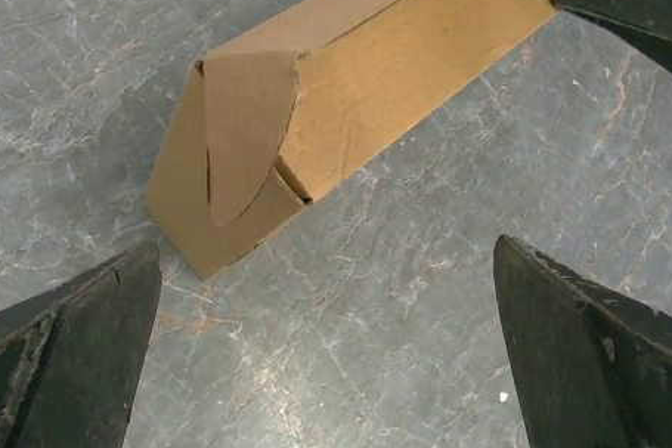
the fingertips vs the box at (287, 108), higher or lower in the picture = lower
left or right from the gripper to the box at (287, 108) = left
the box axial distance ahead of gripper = 42 millimeters
